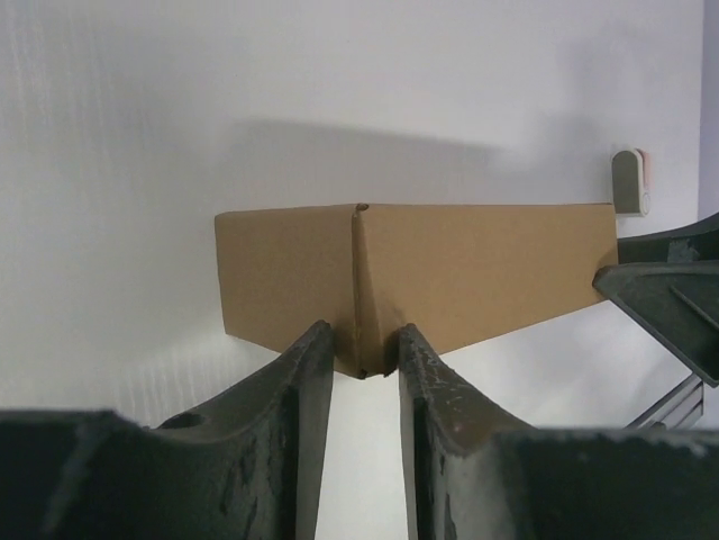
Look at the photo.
Q: How far back from the lens is pixel column 178, row 78? Answer in a sentence.
A: From the look of it, pixel column 178, row 78 is 18.9 centimetres from the camera.
Q: Estimate how far from the lens pixel column 80, row 368 is. Answer in a sentence.
A: From the look of it, pixel column 80, row 368 is 17.4 centimetres from the camera.
Q: Quick one: depth of pixel column 495, row 251? Answer in a sentence.
A: Pixel column 495, row 251 appears at a camera distance of 17.8 centimetres.
Q: At what distance from the camera does pixel column 627, row 509 appear? Answer in a sentence.
A: In this image, the depth of pixel column 627, row 509 is roughly 3.0 centimetres.
Q: Is pixel column 548, row 444 farther from the camera than pixel column 445, row 347, or is it the other way around? Answer in a sentence.
A: In terms of distance to the camera, between pixel column 548, row 444 and pixel column 445, row 347 the larger belongs to pixel column 445, row 347.
